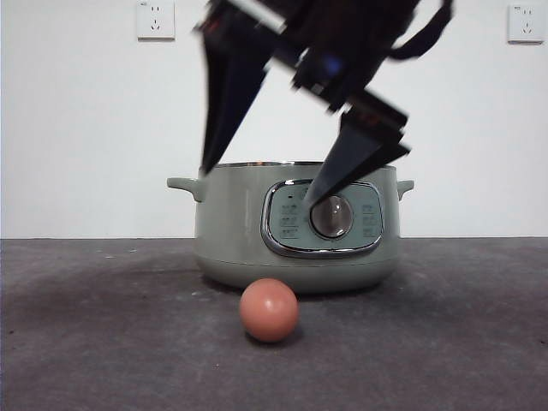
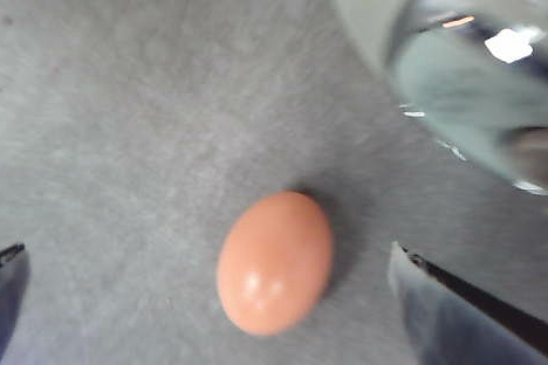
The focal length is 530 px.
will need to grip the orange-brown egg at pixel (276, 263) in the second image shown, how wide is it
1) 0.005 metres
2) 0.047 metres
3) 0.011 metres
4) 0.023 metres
2
